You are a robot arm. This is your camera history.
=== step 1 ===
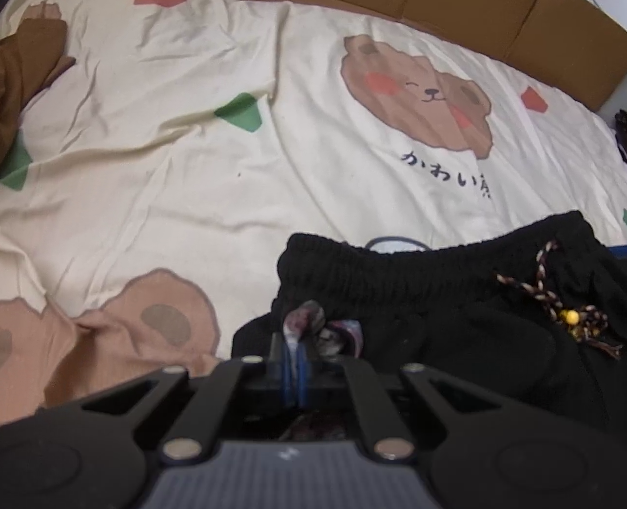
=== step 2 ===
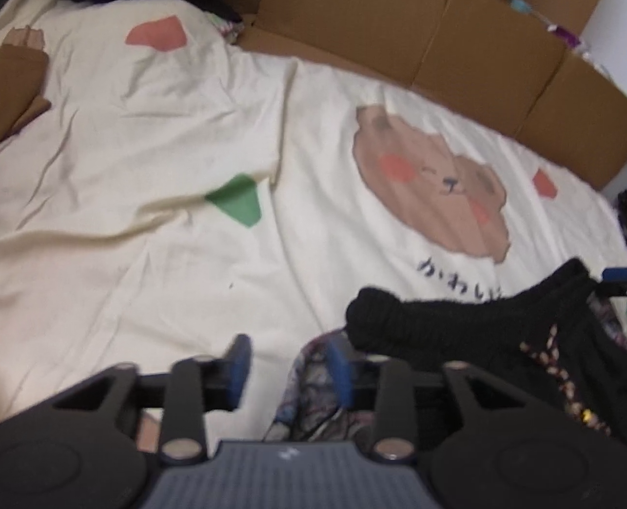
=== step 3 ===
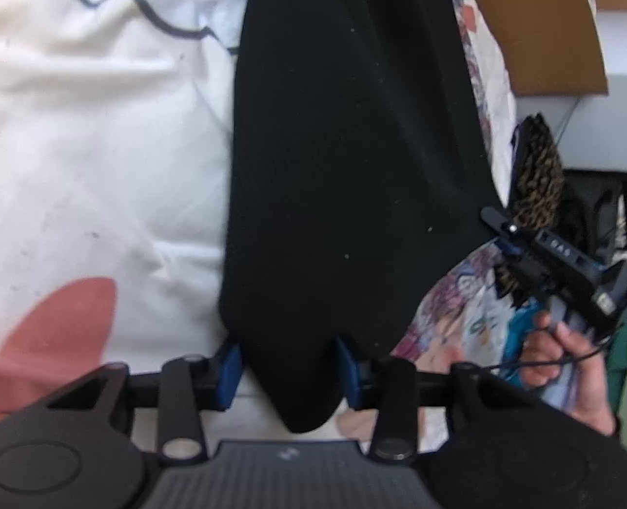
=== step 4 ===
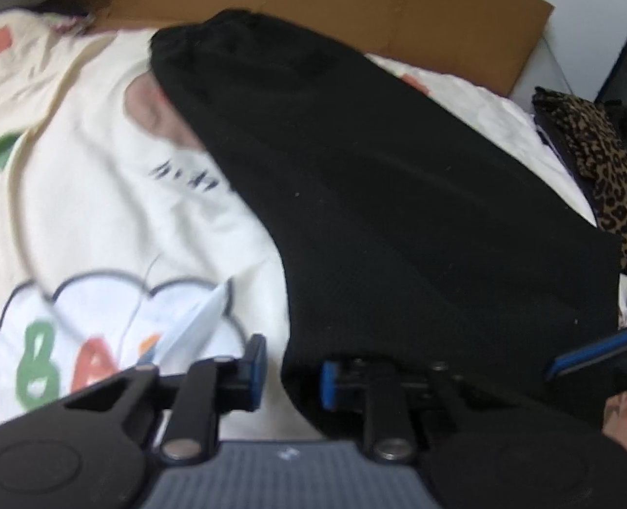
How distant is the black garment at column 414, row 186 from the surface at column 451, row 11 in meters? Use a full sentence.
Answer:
The estimated distance from the black garment at column 414, row 186 to the surface at column 451, row 11 is 0.366 metres.
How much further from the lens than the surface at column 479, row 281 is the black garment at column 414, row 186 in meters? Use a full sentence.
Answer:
The camera's distance to the black garment at column 414, row 186 is greater than its distance to the surface at column 479, row 281 by 0.040 metres.
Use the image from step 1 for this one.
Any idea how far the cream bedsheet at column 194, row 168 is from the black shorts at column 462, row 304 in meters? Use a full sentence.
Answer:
The segment joining the cream bedsheet at column 194, row 168 and the black shorts at column 462, row 304 has a length of 0.209 metres.
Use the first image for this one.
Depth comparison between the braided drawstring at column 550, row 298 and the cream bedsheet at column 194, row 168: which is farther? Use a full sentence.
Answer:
Depth comparison of the braided drawstring at column 550, row 298 and the cream bedsheet at column 194, row 168: the farther is the cream bedsheet.
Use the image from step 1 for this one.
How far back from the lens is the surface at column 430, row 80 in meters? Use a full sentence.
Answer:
The camera is separated from the surface at column 430, row 80 by 0.366 metres.
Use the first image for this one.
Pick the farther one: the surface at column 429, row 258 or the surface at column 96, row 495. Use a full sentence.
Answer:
Out of the surface at column 429, row 258 and the surface at column 96, row 495, the one further from the camera is the surface at column 429, row 258.
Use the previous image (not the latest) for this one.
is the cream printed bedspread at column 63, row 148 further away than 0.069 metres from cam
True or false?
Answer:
True
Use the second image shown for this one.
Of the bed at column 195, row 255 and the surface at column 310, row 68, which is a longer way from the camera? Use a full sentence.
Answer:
When the bed at column 195, row 255 and the surface at column 310, row 68 are compared by camera distance, the farther is the surface at column 310, row 68.
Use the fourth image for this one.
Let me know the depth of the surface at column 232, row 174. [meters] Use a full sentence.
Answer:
The depth of the surface at column 232, row 174 is 0.230 metres.
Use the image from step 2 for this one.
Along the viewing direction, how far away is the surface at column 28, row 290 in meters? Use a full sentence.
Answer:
Along the camera's viewing axis, the surface at column 28, row 290 is 0.159 metres out.
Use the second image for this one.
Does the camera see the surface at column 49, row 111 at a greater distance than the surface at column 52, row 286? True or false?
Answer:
True
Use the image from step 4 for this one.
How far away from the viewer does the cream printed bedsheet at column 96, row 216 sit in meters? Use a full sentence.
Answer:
The cream printed bedsheet at column 96, row 216 lies at roughly 0.195 metres from the camera.
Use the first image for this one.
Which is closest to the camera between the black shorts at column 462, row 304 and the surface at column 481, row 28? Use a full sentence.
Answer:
Looking at the black shorts at column 462, row 304 and the surface at column 481, row 28, what sits nearer the lens is the black shorts at column 462, row 304.
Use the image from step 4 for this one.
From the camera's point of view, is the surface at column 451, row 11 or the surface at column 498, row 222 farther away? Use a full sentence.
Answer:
Between the surface at column 498, row 222 and the surface at column 451, row 11, the more distant from the lens is the surface at column 451, row 11.
